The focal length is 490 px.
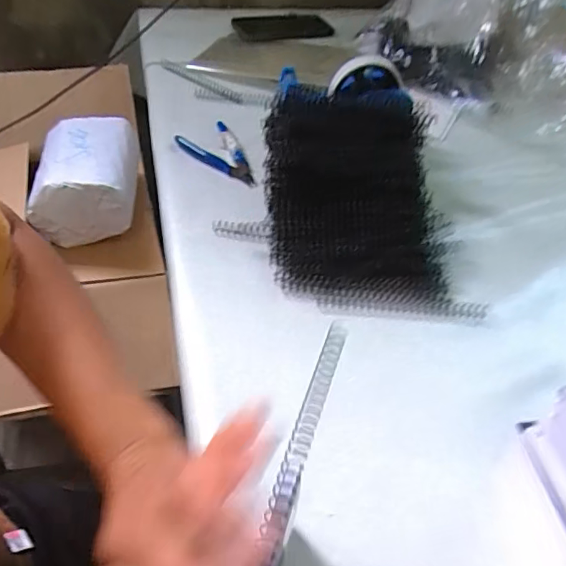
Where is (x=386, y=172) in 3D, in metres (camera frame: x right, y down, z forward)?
(0.100, -0.107, 0.497)

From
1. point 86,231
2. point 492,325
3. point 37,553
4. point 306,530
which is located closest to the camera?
point 306,530

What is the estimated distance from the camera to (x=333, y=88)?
0.567 meters

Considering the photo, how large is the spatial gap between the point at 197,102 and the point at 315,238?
34.8cm

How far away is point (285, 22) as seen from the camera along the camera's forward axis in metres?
0.886

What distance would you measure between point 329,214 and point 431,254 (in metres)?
0.104

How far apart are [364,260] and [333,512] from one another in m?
0.229

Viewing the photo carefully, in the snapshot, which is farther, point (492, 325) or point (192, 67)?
point (192, 67)

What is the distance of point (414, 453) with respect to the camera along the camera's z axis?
0.361 m

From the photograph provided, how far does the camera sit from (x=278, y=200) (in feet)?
1.601

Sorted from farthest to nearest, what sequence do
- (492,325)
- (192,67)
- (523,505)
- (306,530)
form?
(192,67) → (492,325) → (523,505) → (306,530)

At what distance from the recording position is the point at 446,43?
2.525ft

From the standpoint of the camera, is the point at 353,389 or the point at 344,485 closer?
the point at 344,485

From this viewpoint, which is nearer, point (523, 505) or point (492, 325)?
point (523, 505)

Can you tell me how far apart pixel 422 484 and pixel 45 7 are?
104.0cm

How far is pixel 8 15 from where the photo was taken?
93.6cm

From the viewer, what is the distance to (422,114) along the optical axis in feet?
1.726

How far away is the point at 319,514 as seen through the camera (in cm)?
31.2

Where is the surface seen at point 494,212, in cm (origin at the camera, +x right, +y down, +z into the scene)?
(23.8, -7.9, 58.6)

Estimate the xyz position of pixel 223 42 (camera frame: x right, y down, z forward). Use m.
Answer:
(-0.104, -0.410, 0.845)

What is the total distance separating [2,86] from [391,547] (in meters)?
0.808

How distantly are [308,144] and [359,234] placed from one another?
10.0 centimetres

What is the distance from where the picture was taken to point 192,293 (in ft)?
1.449
